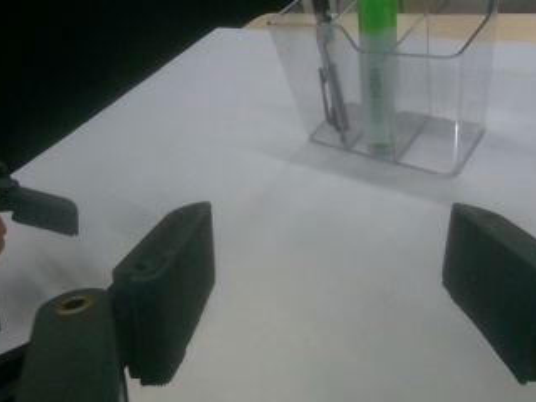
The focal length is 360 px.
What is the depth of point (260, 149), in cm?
32.4
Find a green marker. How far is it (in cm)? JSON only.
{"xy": [386, 20], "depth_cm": 23.1}
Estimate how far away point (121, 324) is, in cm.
6.6
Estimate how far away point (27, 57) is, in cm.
68.6
